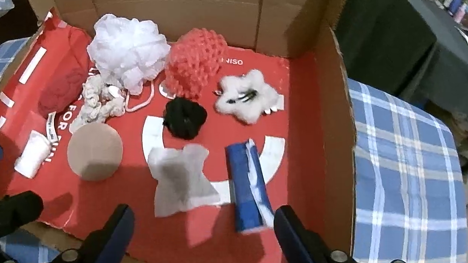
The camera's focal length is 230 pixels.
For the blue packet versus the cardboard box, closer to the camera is the cardboard box.
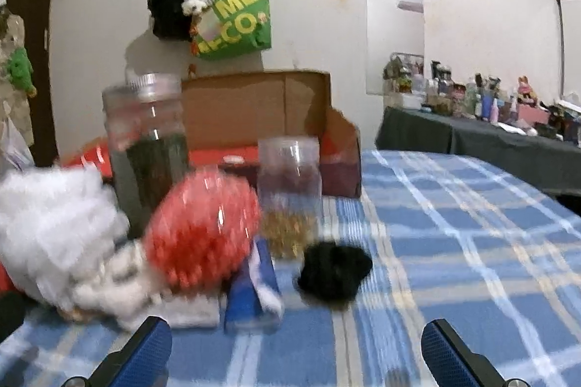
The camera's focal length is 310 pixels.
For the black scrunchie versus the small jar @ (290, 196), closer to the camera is the black scrunchie.
